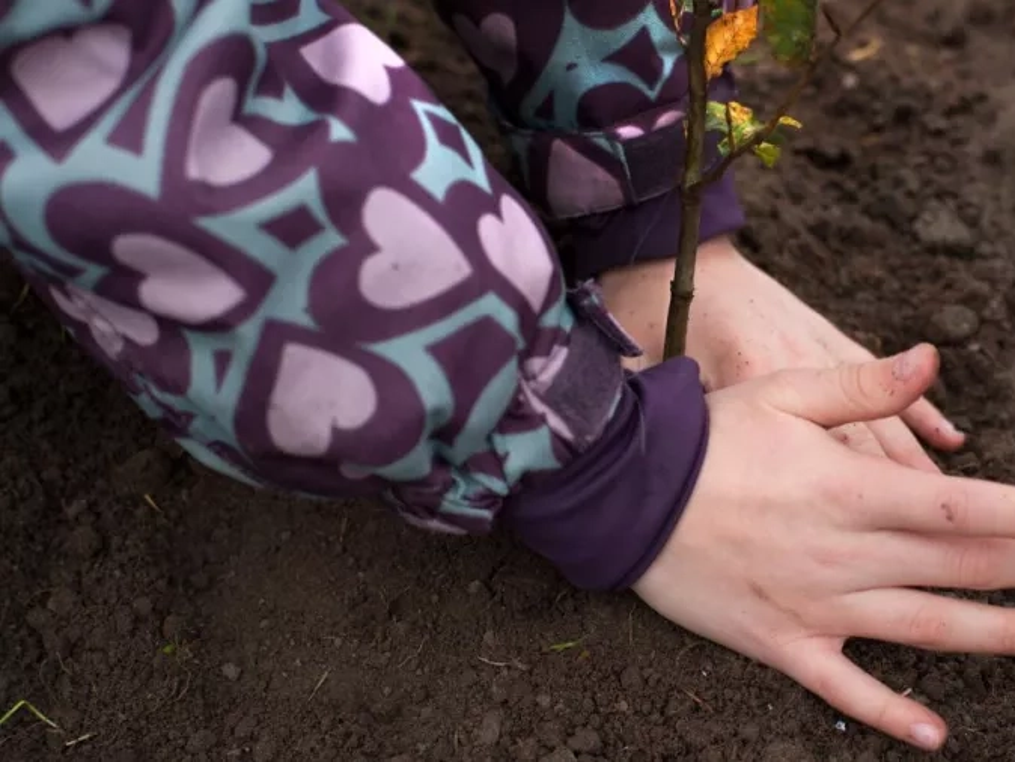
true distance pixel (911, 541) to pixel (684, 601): 3in
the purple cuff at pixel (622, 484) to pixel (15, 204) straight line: 8in
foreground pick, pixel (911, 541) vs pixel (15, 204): pixel (15, 204)
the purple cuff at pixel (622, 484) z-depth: 24in
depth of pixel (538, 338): 23in
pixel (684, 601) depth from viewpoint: 25in
